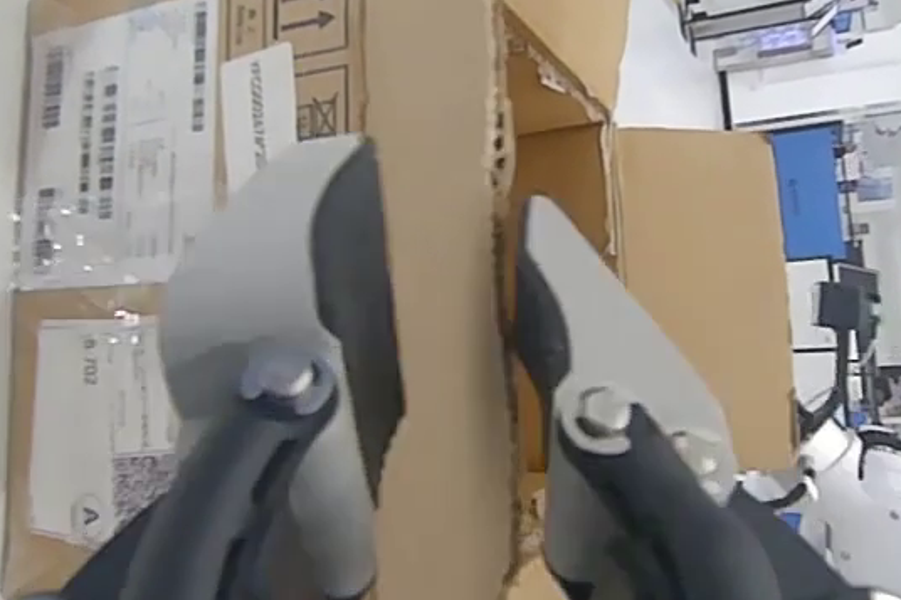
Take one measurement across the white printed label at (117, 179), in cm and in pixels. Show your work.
Actual size ≈ 9.5 cm
Edge pixels: (115, 283), (121, 16)
Apparent size = √((121 - 115)² + (283 - 16)²) = 267 px
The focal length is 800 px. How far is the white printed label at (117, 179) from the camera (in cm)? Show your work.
Distance = focal length · actual size / apparent size = 800 · 9.5 / 267 = 28.5 cm
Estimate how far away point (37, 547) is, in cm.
26.3
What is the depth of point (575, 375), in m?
0.096
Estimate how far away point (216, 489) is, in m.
0.079
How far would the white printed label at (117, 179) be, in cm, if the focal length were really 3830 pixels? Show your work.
Distance = focal length · actual size / apparent size = 3830 · 9.5 / 267 = 136.3 cm
